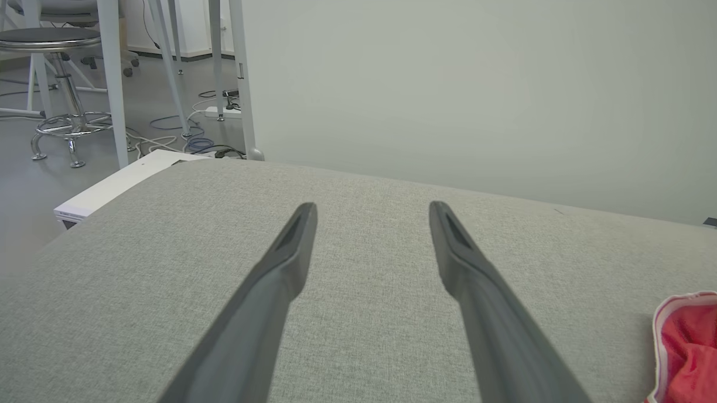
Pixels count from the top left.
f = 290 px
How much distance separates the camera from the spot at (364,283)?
27.4 centimetres.
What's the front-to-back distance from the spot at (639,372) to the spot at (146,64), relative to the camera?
216.4 centimetres.
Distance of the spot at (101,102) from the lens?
157.2 centimetres.
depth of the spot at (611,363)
22.8 centimetres.
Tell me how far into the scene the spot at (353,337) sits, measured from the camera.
23.1 centimetres.
